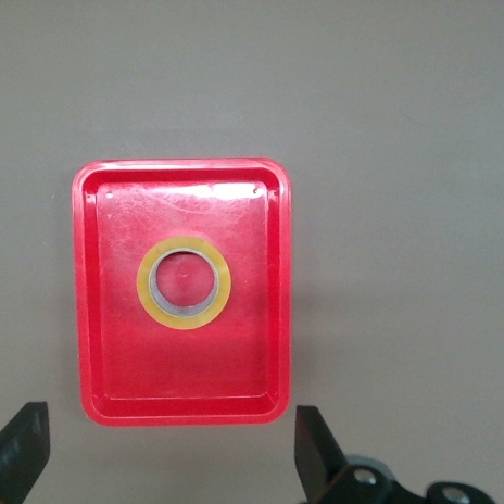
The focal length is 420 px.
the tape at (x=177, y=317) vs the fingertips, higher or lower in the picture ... higher
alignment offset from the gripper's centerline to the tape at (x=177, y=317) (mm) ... left: 17, down: 44
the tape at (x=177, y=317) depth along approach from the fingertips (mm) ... 332
